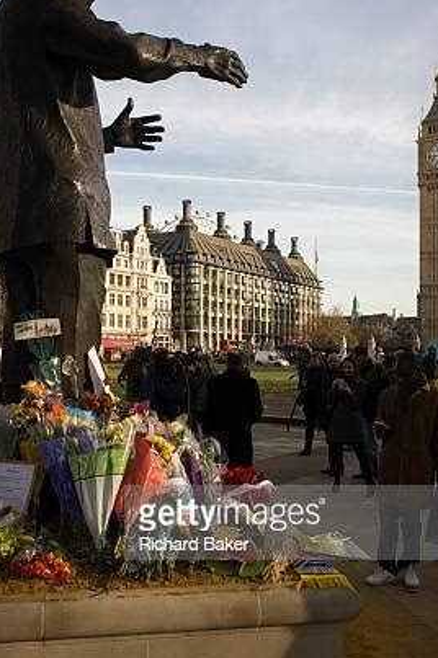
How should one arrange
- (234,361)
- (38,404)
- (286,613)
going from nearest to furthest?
1. (286,613)
2. (38,404)
3. (234,361)

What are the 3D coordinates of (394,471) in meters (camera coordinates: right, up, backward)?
(1.42, -1.16, -5.90)

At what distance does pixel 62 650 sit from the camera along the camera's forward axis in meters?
2.28

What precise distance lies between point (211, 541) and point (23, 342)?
4.57 feet

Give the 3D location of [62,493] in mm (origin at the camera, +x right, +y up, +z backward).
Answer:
(-608, -643, -2788)

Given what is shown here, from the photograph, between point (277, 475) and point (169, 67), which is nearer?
point (169, 67)

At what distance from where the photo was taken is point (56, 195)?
3.32m

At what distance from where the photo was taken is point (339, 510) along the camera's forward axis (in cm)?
815

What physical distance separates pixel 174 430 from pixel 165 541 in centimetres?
69

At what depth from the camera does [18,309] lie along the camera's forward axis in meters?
3.47

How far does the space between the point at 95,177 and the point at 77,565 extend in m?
1.83

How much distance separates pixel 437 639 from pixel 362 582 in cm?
127

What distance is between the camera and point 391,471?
593 cm

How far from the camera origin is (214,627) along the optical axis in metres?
2.40

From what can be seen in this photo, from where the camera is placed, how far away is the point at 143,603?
7.67 ft

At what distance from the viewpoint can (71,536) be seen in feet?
9.10

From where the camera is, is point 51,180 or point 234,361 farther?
point 234,361

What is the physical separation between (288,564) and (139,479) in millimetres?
637

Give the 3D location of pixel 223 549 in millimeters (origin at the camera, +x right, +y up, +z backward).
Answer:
(15, -809, -2635)

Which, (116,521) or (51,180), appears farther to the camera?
(51,180)

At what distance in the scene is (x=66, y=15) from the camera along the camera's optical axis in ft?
10.6

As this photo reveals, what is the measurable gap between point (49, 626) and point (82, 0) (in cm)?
279

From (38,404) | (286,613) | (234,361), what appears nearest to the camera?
(286,613)
